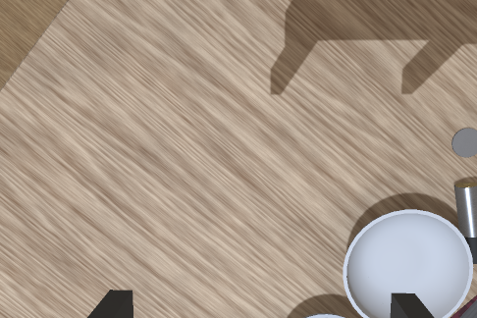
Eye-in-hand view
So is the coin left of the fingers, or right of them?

I'd say right.

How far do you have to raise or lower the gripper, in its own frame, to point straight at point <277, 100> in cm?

Move 6.5cm up.

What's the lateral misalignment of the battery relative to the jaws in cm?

Close to 16.9cm right.

